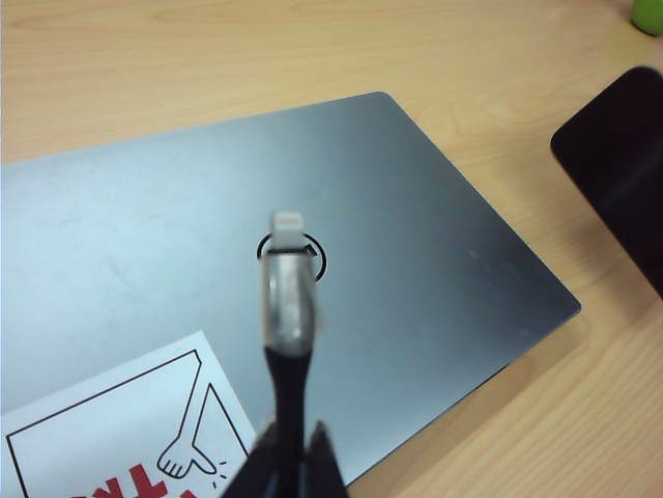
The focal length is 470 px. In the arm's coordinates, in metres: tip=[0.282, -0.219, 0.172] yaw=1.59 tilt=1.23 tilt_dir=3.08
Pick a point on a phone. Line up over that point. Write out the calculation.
Phone: at (622, 167)
Spot straight below the gripper: below the picture
Offset right in the picture ≈ 0.216 m
Offset up in the picture ≈ 0.223 m
Picture right, in the arm's axes = (cos(yaw), sin(yaw)) = (cos(1.59), sin(1.59)) = (-0.019, 1.000)
Picture up, in the arm's axes = (-sin(yaw), cos(yaw)) = (-1.000, -0.019)
Move = offset right × picture right + offset up × picture up = 0.216 × (-0.019, 1.000) + 0.223 × (-1.000, -0.019) = (-0.227, 0.212) m
New position = tip + move = (0.282, -0.219) + (-0.227, 0.212) = (0.055, -0.007) m
Distance to move = √((-0.227)² + 0.212²) = 0.311 m
Lined up before moving (within 0.02 m)? 0.311 ≥ 0.02, so no
